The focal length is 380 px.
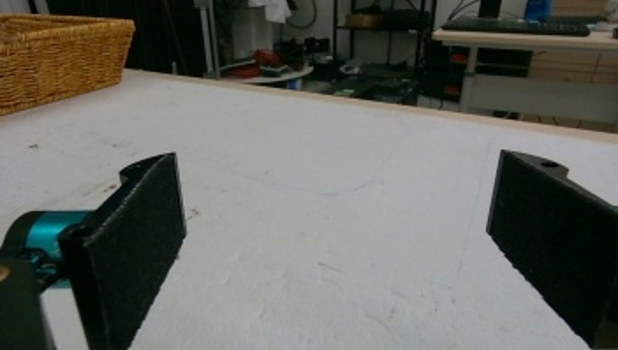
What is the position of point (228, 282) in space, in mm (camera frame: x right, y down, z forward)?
(-40, 53, 187)

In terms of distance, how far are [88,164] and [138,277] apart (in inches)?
11.04

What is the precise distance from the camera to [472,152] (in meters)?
0.33

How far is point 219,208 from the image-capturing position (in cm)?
24.7

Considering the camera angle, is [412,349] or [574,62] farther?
[574,62]

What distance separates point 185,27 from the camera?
6.405 feet

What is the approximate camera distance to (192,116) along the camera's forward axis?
417 millimetres

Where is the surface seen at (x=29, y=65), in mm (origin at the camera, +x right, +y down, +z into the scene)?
(-322, -125, 427)

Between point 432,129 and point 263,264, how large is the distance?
0.801ft

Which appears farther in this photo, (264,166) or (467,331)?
(264,166)

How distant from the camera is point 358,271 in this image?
0.19m

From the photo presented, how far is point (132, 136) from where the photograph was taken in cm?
36.5

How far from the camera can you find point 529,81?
5.184 ft

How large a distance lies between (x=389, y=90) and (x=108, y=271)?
1.83m

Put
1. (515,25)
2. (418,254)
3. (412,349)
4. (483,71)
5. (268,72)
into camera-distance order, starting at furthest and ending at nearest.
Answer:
1. (268,72)
2. (483,71)
3. (515,25)
4. (418,254)
5. (412,349)

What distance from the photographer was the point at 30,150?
1.109 feet

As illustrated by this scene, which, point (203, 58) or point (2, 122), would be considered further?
point (203, 58)

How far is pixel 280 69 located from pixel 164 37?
25.45 inches

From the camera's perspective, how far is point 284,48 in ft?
7.70

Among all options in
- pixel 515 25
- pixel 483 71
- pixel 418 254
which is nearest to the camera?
pixel 418 254

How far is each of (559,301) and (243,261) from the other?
0.491ft

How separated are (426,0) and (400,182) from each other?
9.400ft

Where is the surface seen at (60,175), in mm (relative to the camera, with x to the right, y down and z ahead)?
(-194, 0, 292)
